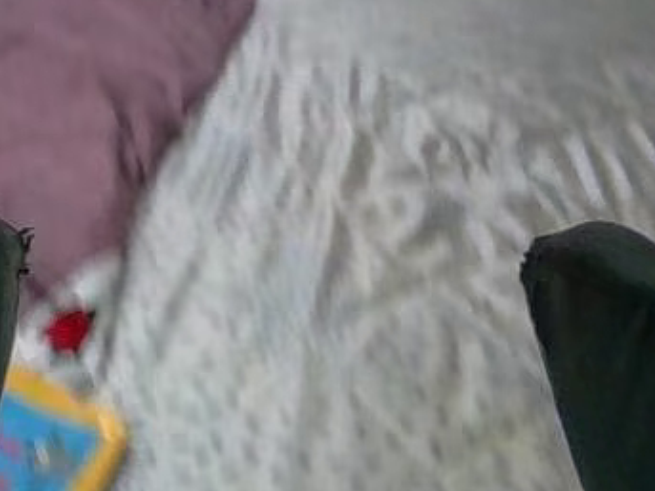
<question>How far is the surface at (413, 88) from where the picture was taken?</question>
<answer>700 millimeters.</answer>
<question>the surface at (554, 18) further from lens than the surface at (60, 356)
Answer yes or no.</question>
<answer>Yes.</answer>
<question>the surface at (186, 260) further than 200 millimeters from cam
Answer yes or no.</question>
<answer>Yes.</answer>
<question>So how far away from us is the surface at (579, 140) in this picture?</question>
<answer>690 millimeters.</answer>
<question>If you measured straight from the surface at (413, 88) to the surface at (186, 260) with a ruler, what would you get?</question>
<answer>330 millimeters.</answer>
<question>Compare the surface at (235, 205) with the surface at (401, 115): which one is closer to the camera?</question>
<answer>The surface at (235, 205).</answer>
